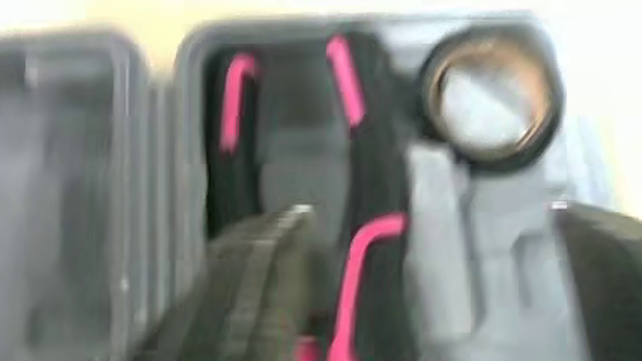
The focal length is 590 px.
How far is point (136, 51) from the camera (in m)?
0.16
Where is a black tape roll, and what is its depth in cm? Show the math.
Position in the image: (496, 53)
Opposite edges: (423, 100), (564, 100)
Span in the image = 564 - 423 = 141 px
True span ≈ 4.3 cm
Depth = focal length × true span / span in the image = 590 × 4.3 / 141 = 18.0 cm
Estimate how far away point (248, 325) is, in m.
0.06
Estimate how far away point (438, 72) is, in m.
0.17
